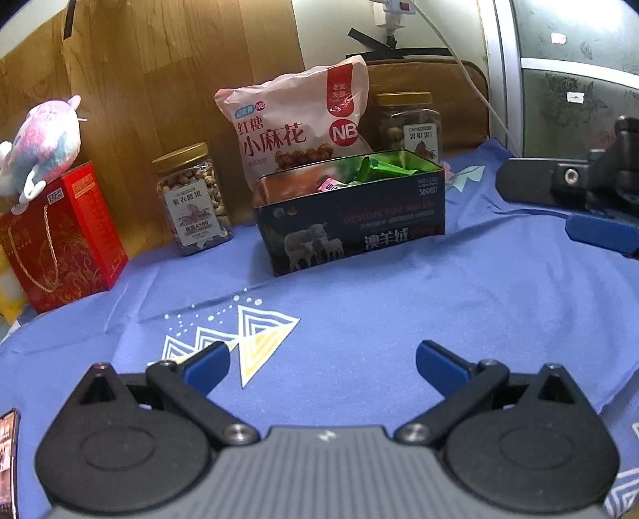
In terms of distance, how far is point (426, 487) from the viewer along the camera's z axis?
0.04 metres

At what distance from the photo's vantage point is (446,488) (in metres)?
0.04

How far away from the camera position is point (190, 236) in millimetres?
414

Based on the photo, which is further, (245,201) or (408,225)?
(245,201)

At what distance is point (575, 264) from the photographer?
242 mm

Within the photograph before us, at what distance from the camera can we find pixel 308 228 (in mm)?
297

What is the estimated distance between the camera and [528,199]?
3.68 inches

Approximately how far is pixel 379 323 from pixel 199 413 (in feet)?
0.63

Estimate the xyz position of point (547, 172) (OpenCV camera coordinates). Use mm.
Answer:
(82, -38, 84)

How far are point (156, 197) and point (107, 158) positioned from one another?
12.6 cm

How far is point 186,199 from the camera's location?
385 mm

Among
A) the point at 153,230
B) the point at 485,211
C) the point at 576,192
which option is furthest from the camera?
the point at 153,230

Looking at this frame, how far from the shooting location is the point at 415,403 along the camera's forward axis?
17.7 centimetres

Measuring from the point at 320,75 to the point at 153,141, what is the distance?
295 millimetres

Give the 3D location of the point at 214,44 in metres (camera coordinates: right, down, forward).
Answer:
(-0.180, -0.371, 0.345)

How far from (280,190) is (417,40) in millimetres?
409

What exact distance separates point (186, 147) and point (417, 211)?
364mm

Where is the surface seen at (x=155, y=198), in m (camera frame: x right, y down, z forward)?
(-0.304, -0.137, 0.454)

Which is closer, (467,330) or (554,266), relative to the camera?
(467,330)

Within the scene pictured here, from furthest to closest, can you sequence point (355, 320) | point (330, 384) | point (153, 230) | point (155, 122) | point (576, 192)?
point (153, 230) → point (155, 122) → point (355, 320) → point (330, 384) → point (576, 192)

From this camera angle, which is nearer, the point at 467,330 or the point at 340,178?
the point at 467,330

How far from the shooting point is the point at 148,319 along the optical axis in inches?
11.34

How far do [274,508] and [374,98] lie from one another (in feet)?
1.71
